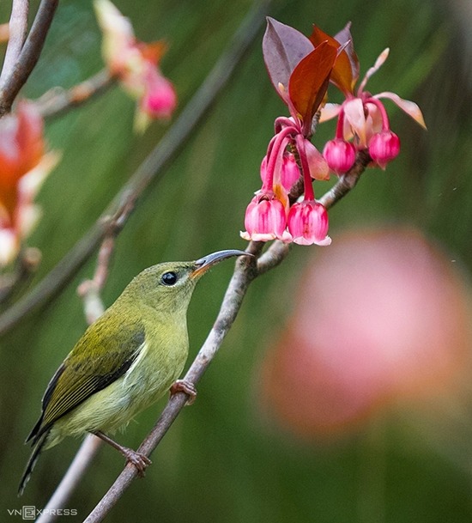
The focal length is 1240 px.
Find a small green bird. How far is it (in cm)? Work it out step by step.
Position in the image: (123, 360)
Edges: (18, 494), (229, 250)
Size in pixels = √((229 - 18)² + (494 - 250)²) = 323 px
Real size ≈ 9.3 cm
Distance = focal length · real size / size in pixels = 1240 · 9.3 / 323 = 35.7 cm
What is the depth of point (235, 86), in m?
0.349
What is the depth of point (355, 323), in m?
0.327
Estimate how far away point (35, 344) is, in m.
0.367
